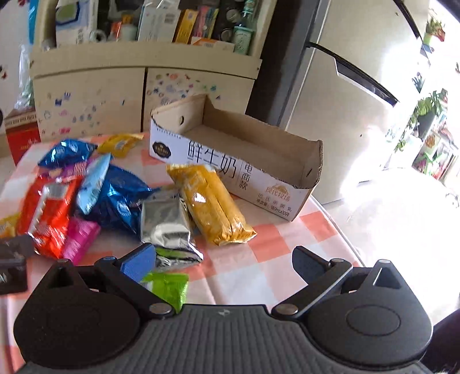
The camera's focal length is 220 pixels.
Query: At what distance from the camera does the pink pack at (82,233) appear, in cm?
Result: approximately 19.7 cm
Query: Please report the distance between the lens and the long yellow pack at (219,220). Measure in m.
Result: approximately 0.238 m
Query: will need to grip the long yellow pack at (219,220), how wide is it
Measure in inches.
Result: approximately 2.1 in
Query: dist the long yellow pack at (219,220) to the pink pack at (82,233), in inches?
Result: approximately 6.2 in
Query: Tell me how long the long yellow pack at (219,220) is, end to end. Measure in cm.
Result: approximately 11.7 cm
